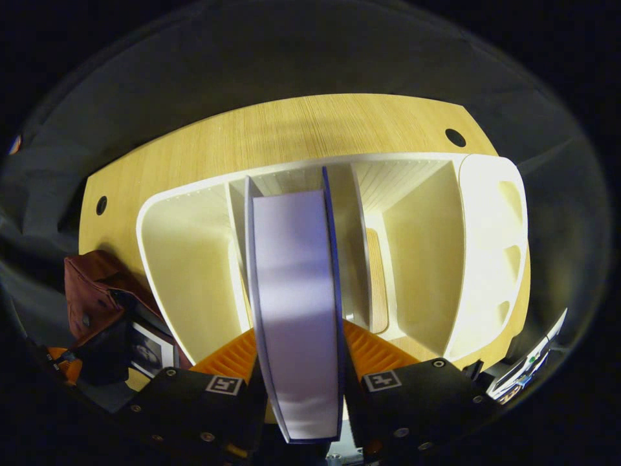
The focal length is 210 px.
Out of the cream bookshelf located at (431, 259) and point (147, 233), the one further from the camera is the cream bookshelf located at (431, 259).
The depth of the book located at (295, 310) is 88 millimetres.
The distance from the camera to point (393, 222) comes out to 259 millimetres.
Seen from the camera, of point (193, 345) and point (240, 144) the further one is point (240, 144).
Seen from the camera, point (292, 113) lies at a depth of 344 millimetres.
